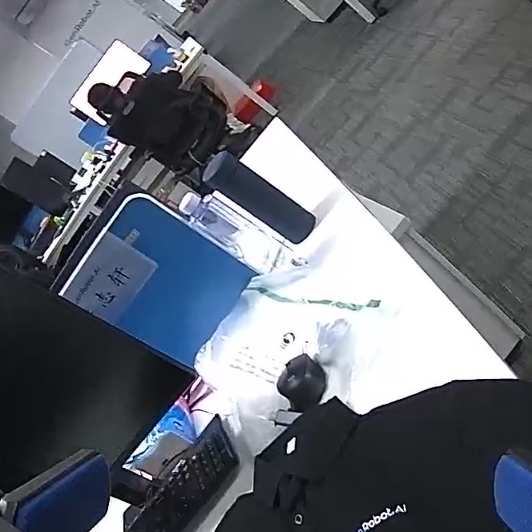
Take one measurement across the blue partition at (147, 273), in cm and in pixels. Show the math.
Physical size ~ 24.4 cm
Opposite edges: (95, 237), (220, 324)
Size in the image = sqrt((220 - 95)**2 + (324 - 237)**2) = 152 px
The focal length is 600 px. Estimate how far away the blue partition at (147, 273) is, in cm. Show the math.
Distance = focal length * physical size / size in the image = 600 * 24.4 / 152 = 96.3 cm
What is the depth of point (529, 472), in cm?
11.5
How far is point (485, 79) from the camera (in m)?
2.17
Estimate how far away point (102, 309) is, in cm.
91.2
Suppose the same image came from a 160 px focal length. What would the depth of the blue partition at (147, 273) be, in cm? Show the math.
Distance = focal length * physical size / size in the image = 160 * 24.4 / 152 = 25.7 cm
